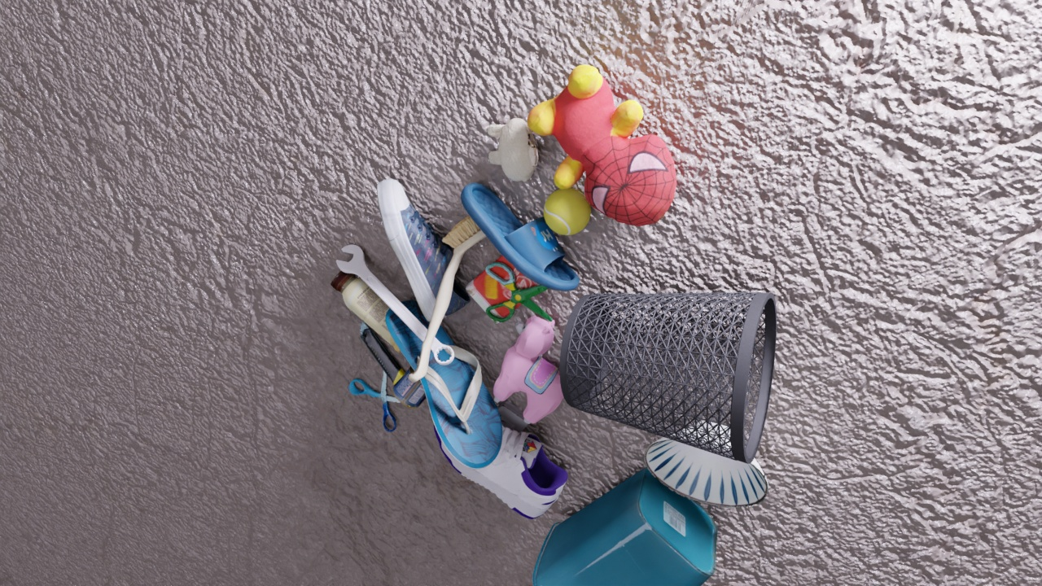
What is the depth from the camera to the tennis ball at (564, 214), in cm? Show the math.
Opposite edges: (543, 210), (591, 210)
Actual size across the line of sight ≈ 6.6 cm
Size in the image = 591 − 543 = 48 px
Focal length ≈ 750 px
Distance from the camera = focal length × actual size ÷ size in the image = 750 × 6.6 ÷ 48 = 103.1 cm
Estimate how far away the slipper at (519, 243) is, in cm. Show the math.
Opposite edges: (466, 185), (577, 286)
Actual size across the line of sight ≈ 21.1 cm
Size in the image = √((577 − 466)² + (286 − 185)²) = 150 px
Distance from the camera = focal length × actual size ÷ size in the image = 750 × 21.1 ÷ 150 = 105.5 cm
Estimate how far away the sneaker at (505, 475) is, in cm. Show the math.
Opposite edges: (437, 432), (549, 508)
Actual size across the line of sight ≈ 21.8 cm
Size in the image = √((549 − 437)² + (508 − 432)²) = 135 px
Distance from the camera = focal length × actual size ÷ size in the image = 750 × 21.8 ÷ 135 = 121.1 cm
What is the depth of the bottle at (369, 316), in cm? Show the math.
Opposite edges: (330, 284), (397, 346)
Actual size across the line of sight ≈ 14.8 cm
Size in the image = √((397 − 330)² + (346 − 284)²) = 91 px
Distance from the camera = focal length × actual size ÷ size in the image = 750 × 14.8 ÷ 91 = 122.0 cm
